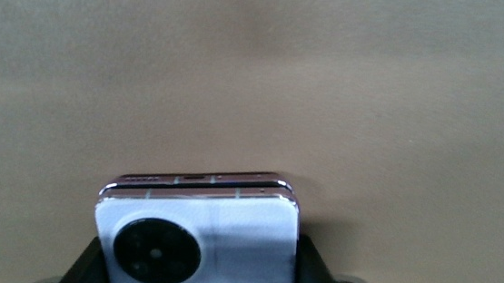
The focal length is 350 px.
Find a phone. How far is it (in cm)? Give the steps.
Pixel: (197, 252)
Endpoints: (103, 253), (295, 253)
Size in pixels = 295 − 103 = 192 px
True size ≈ 7.3 cm
Depth = focal length × true size ÷ size in pixels = 350 × 7.3 ÷ 192 = 13.3 cm
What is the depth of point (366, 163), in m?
0.13
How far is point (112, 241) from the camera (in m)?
0.13
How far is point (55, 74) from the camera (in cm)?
12.5
